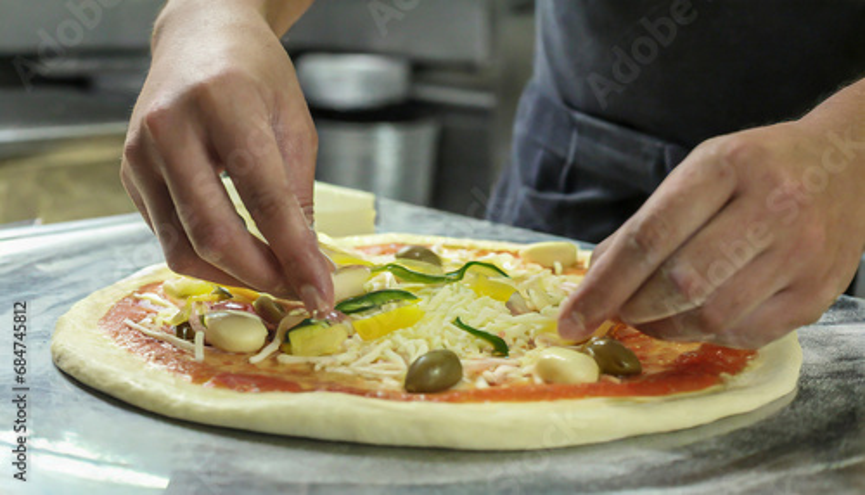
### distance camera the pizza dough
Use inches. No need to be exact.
21in

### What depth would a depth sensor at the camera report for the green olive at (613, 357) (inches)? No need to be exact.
23in

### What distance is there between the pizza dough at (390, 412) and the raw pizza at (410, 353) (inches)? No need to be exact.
2in

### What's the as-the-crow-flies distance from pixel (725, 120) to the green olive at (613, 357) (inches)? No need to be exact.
10in

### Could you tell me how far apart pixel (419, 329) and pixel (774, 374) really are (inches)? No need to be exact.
6in

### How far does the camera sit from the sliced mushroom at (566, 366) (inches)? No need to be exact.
23in

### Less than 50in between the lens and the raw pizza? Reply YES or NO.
YES

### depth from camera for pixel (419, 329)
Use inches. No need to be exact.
24in

